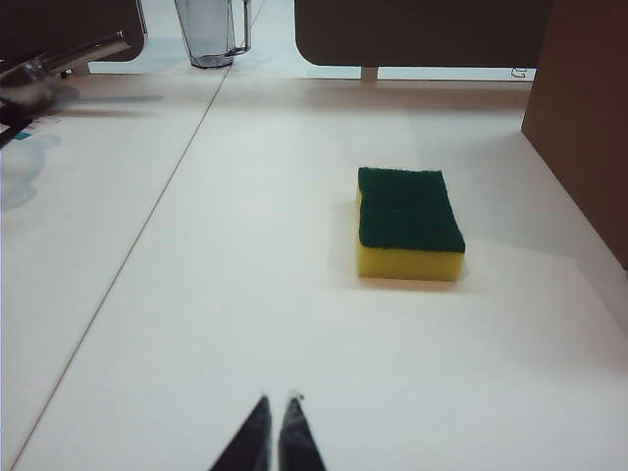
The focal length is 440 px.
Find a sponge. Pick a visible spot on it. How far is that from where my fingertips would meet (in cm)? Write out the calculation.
Where the fingertips would meet: pixel (278, 415), depth: about 9.5 cm
Sponge: pixel (410, 239), depth: about 29.9 cm
Forward = object depth - fingertip depth = 29.9 - 9.5 = 20.4 cm
Right of the fingertips: about 6.9 cm
Down from the fingertips: about -3.6 cm
Distance = sqrt(forward^2 + right^2 + down^2) = sqrt(20.4^2 + 6.9^2 + (-3.6)^2) = 21.8 cm
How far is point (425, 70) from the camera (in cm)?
67.0
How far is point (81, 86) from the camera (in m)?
0.605
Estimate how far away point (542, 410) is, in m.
0.232
